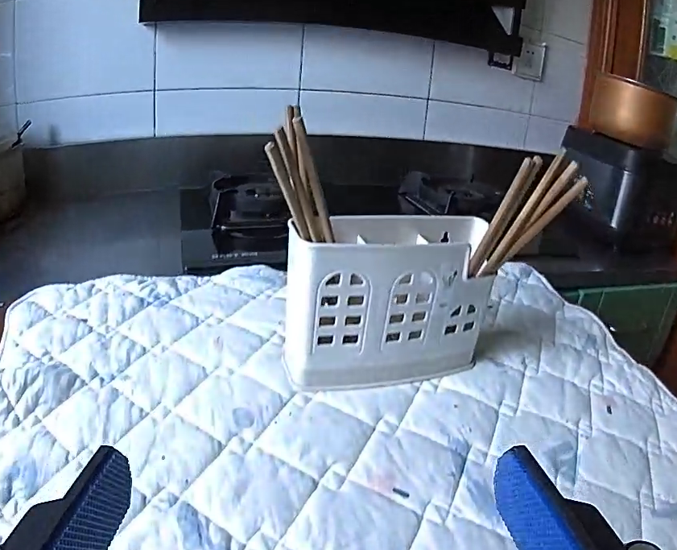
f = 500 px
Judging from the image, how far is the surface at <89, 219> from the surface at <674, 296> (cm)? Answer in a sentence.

The distance from the surface at <89, 219> to the surface at <674, 296> is 127.6 cm.

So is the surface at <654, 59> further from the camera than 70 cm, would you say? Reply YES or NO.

YES

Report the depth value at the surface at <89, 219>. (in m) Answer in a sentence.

From the viewpoint of this photo, the surface at <89, 219> is 0.864 m away.

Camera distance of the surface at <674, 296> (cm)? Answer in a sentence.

Measured from the camera, the surface at <674, 296> is 97.5 cm away.

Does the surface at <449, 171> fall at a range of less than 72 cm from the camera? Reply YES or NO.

NO

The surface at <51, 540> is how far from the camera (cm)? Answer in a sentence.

The surface at <51, 540> lies at roughly 6.6 cm from the camera.

